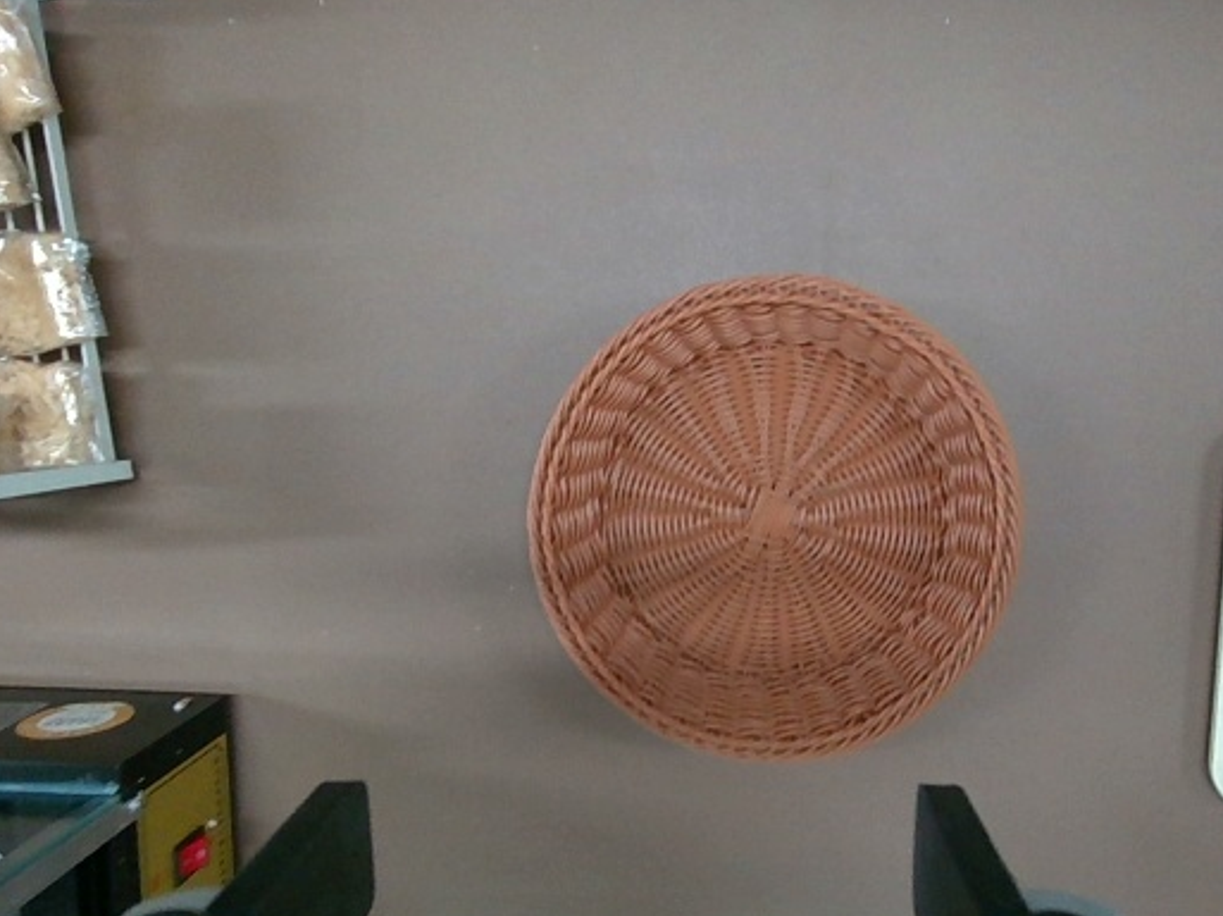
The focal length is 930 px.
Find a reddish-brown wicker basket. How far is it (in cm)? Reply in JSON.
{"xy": [773, 511], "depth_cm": 59.0}
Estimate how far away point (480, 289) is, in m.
0.588
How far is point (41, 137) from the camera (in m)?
0.574
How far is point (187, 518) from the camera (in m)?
0.611
